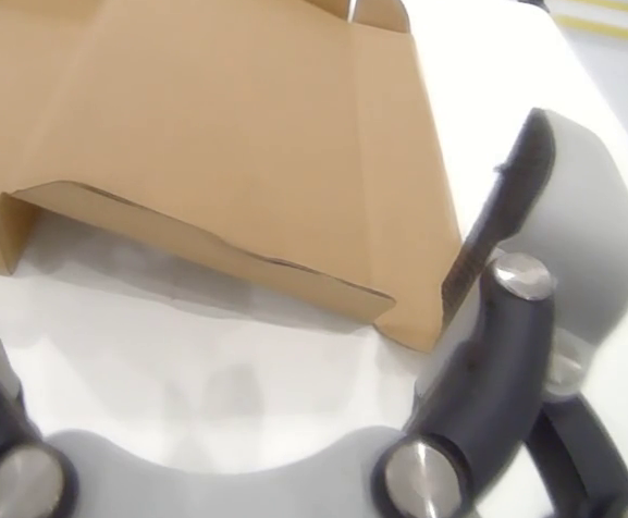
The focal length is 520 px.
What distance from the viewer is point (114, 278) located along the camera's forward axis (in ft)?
0.951

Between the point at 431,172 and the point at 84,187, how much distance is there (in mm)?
260

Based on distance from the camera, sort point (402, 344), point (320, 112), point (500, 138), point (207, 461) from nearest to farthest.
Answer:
point (207, 461) < point (402, 344) < point (320, 112) < point (500, 138)

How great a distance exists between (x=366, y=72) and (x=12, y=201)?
30.6cm

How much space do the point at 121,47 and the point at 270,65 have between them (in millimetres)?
116

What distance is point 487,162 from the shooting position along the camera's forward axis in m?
0.426

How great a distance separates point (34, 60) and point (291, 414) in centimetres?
30.9

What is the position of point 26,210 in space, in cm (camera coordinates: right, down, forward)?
(-15.9, -2.3, 27.1)

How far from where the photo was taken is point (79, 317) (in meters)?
0.274

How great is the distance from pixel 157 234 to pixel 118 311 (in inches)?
2.64

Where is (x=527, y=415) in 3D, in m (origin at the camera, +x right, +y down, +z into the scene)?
(0.025, 0.018, 0.072)

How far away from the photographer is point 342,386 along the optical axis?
0.297 m

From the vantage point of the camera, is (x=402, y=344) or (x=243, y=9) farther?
(x=243, y=9)

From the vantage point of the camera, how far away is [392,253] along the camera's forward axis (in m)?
0.344

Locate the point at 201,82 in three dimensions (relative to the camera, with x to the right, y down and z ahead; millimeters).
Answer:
(-75, -114, 328)

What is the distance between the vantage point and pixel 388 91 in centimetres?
43.4

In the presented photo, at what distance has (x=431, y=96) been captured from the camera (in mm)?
456

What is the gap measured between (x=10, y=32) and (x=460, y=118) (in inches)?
15.06

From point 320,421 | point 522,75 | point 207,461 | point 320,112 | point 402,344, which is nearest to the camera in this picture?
point 207,461

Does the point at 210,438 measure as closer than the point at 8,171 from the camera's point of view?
Yes

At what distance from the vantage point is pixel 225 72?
1.127ft

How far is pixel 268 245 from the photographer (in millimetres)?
297
